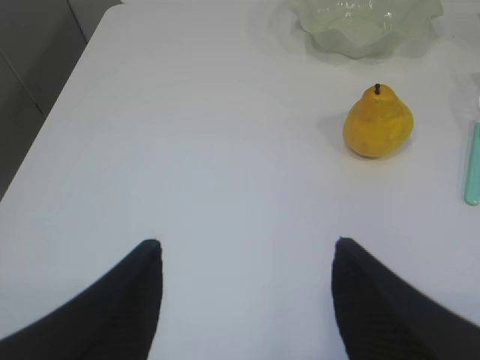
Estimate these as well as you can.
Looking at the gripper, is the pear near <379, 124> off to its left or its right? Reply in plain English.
It's right for the pear near <379, 124>.

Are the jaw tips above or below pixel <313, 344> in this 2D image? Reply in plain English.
In the 2D image, the jaw tips are above pixel <313, 344>.

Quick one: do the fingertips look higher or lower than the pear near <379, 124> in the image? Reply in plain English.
The fingertips are lower in the image.

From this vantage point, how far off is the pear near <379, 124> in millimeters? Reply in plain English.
383 millimetres.

